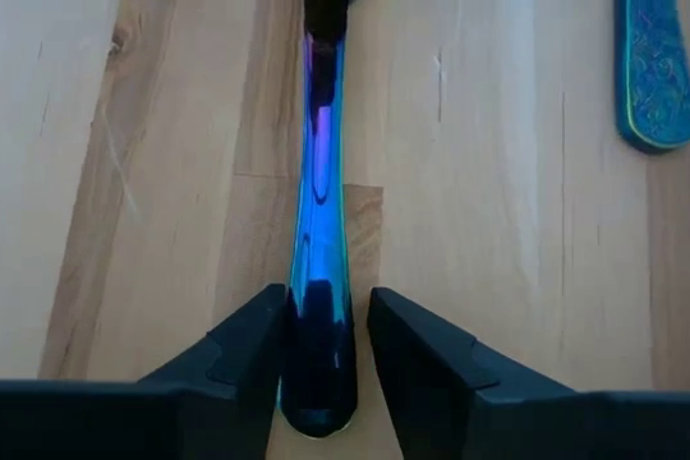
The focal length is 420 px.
the slim iridescent knife seen at x=652, y=76 side relative to gripper (left/right):
right
finger alignment to the iridescent purple-to-blue handle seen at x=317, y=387:
left: 0.2 inches / down: 0.5 inches
the slim iridescent knife seen at x=652, y=76 vert. offset from the gripper axis, wrist cam:
up: 2.3 inches
